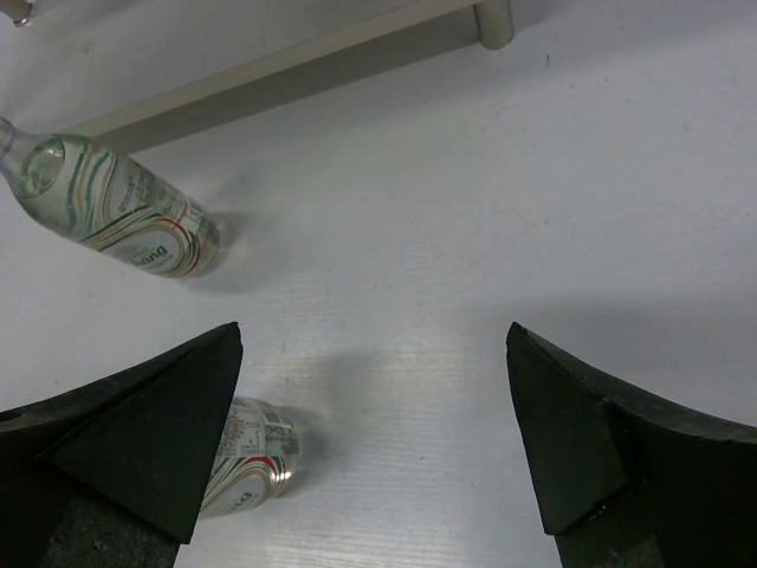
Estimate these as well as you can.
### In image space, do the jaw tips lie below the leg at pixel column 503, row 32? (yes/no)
yes

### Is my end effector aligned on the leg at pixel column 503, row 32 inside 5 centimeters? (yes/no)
no

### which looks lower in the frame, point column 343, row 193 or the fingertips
the fingertips

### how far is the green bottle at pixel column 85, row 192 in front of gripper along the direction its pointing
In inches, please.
about 4.8 inches

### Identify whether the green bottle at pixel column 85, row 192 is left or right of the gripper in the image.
left

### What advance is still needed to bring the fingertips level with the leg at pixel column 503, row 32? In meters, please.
about 0.264 meters

